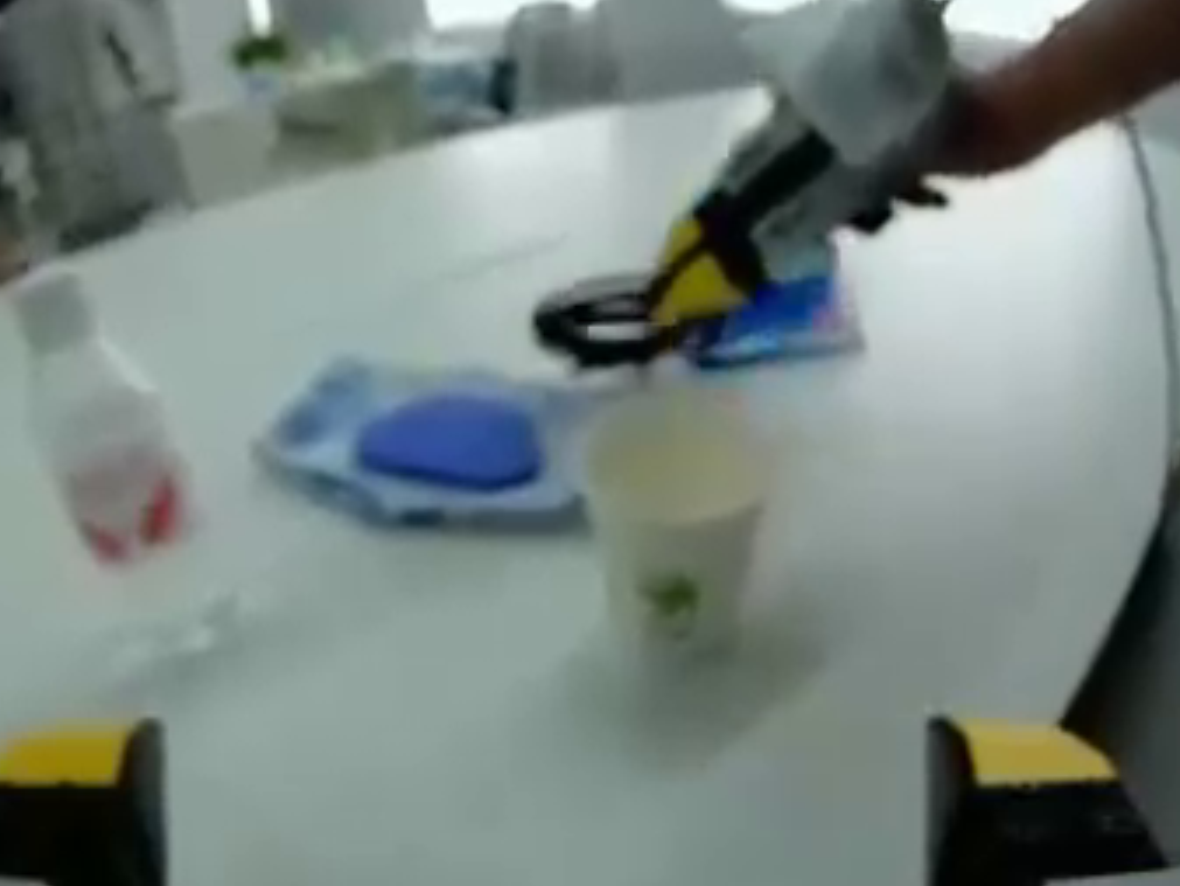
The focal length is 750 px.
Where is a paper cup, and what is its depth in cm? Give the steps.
Location: (670, 457)
Endpoints: (677, 390), (677, 653)
Span in pixels = 653 - 390 = 263 px
Physical span ≈ 10.4 cm
Depth = focal length · physical span / span in pixels = 750 · 10.4 / 263 = 29.7 cm
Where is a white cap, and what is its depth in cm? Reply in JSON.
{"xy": [50, 299], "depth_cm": 22.2}
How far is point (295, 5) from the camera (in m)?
5.200
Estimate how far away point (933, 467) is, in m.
0.363
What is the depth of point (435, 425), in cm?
42.2
